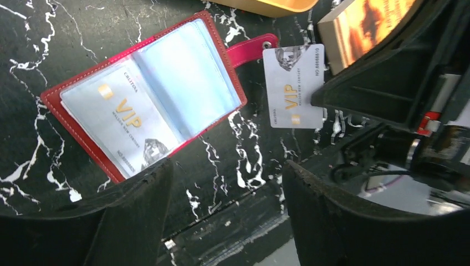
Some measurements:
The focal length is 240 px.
Given a maximum jaw aperture of 10 centimetres, is the pale VIP credit card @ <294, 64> too wide to be grasped between the jaws? (Y/N)
=> N
Tell me the move, in the camera's own directions (left/right, up/down, forward/back), that brings the pale VIP credit card @ <294, 64> to where the red card holder @ <247, 52> is. Answer in cm. No need to be exact.
=> 4 centimetres left / 2 centimetres up / 3 centimetres forward
